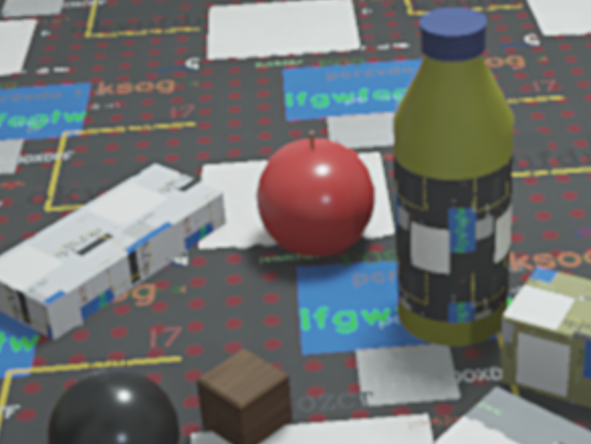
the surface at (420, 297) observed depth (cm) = 63.4
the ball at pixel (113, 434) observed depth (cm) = 53.6
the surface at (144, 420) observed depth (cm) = 54.2
